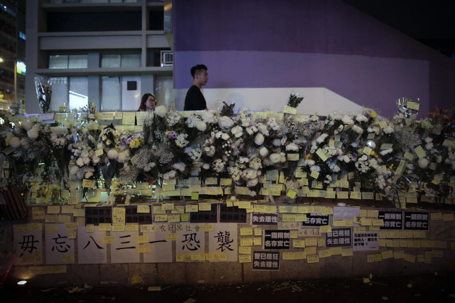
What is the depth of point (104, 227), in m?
2.703
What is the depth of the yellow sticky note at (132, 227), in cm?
270.3
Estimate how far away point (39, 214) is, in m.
2.709
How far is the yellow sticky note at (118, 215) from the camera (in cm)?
271.1
